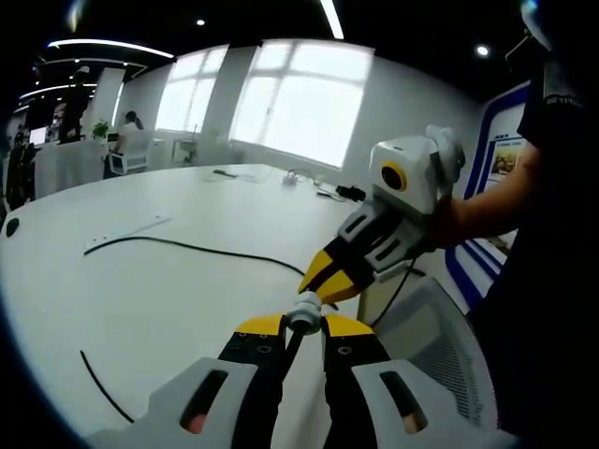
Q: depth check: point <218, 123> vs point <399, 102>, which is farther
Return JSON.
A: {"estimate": "point <218, 123>"}
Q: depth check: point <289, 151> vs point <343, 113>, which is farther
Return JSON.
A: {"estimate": "point <289, 151>"}
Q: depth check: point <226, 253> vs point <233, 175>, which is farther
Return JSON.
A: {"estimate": "point <233, 175>"}
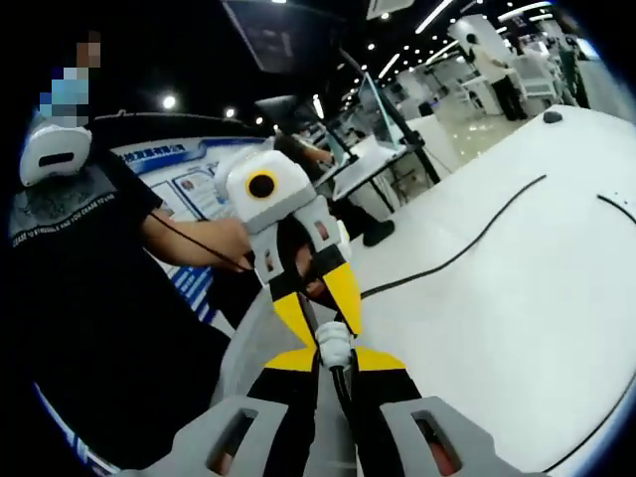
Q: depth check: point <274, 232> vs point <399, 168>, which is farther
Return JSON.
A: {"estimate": "point <399, 168>"}
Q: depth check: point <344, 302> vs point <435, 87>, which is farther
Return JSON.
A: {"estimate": "point <435, 87>"}
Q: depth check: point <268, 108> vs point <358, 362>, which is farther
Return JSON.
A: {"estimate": "point <268, 108>"}
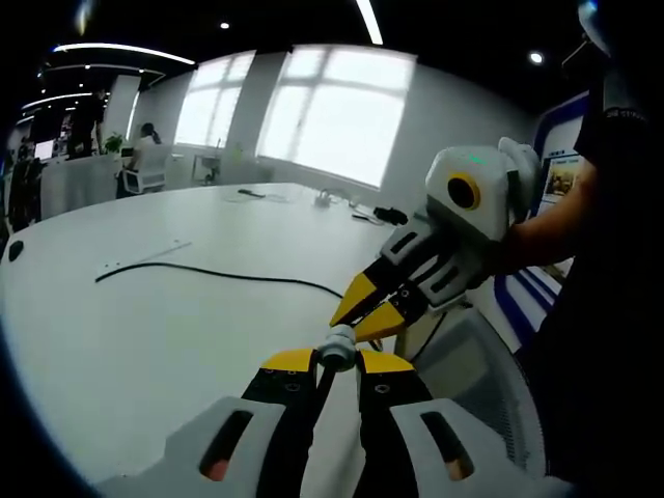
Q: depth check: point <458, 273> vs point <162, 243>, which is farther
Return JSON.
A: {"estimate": "point <162, 243>"}
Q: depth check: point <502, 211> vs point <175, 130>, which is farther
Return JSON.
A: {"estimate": "point <175, 130>"}
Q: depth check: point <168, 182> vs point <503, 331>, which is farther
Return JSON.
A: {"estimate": "point <168, 182>"}
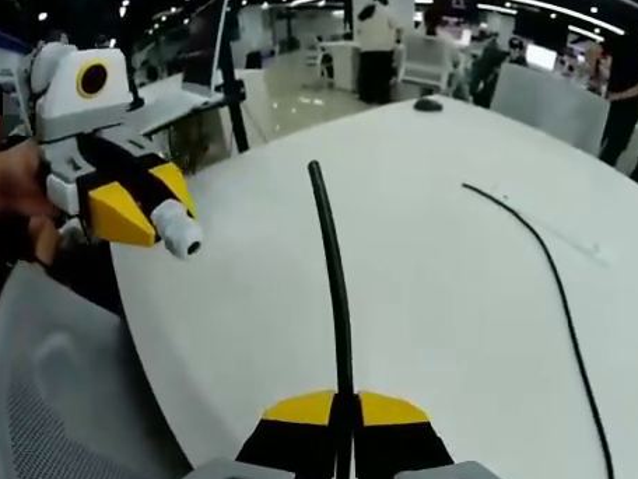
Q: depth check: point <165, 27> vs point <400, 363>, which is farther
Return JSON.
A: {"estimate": "point <165, 27>"}
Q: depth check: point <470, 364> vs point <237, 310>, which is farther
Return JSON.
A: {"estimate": "point <237, 310>"}
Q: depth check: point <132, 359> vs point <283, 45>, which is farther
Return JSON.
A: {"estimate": "point <283, 45>"}
